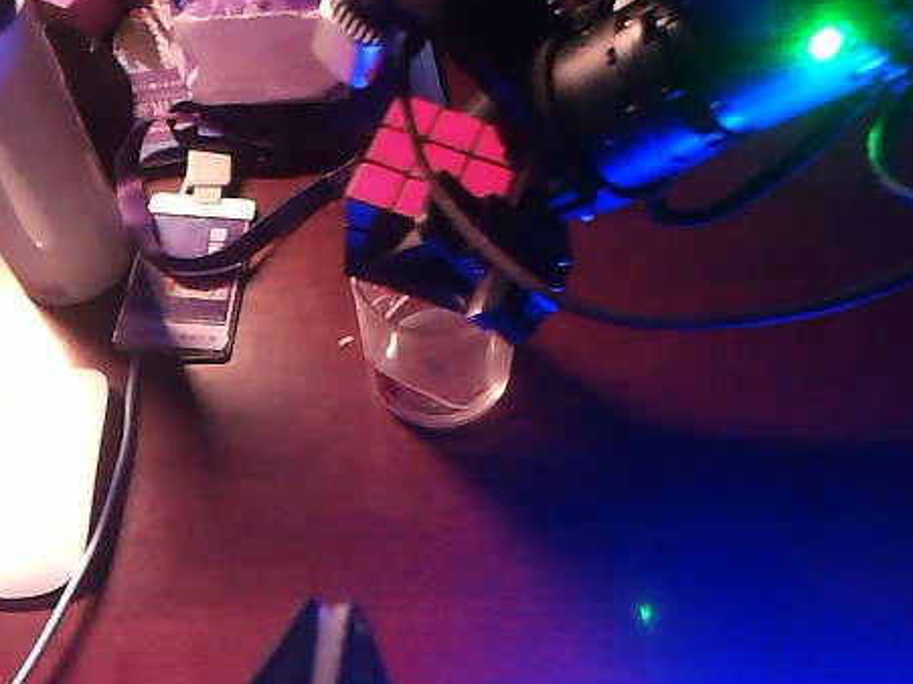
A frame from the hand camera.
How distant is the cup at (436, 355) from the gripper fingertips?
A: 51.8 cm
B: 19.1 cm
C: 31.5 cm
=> C
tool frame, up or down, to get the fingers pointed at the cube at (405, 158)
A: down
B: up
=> A
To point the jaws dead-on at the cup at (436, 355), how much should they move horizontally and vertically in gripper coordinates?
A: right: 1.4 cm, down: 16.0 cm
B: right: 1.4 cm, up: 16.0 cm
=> A
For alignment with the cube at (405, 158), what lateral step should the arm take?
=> Right: 0.1 cm
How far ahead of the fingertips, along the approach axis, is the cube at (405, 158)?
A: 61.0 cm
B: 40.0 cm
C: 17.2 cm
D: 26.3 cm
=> D
